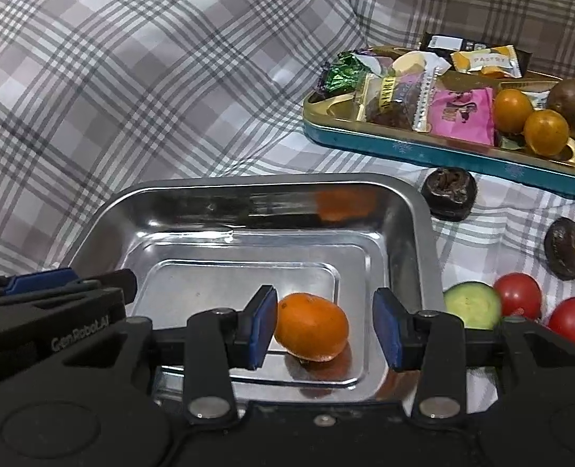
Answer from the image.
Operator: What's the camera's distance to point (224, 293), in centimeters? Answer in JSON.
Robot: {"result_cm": 26}
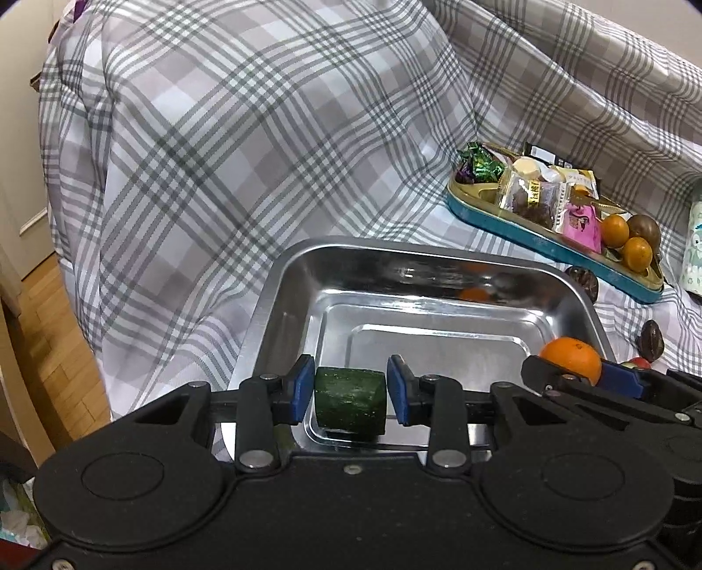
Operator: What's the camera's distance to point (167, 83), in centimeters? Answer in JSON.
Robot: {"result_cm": 17}
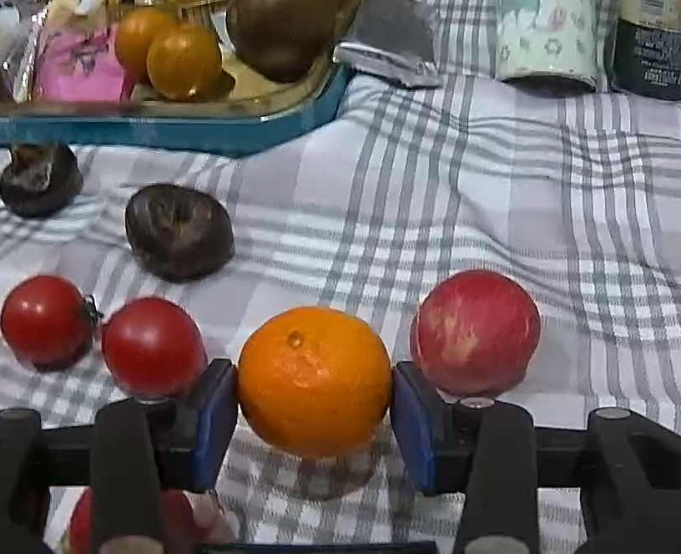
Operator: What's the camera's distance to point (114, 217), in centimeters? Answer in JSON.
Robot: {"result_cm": 28}
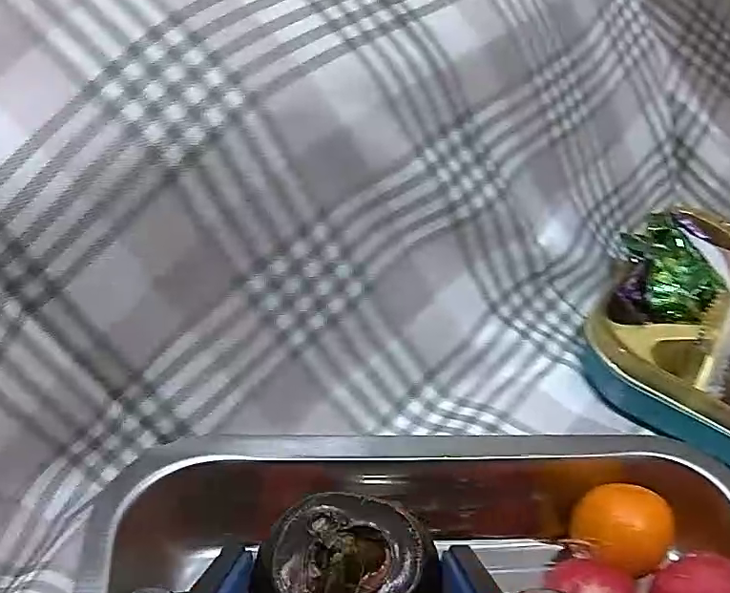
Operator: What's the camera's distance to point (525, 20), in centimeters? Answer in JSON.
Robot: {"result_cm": 36}
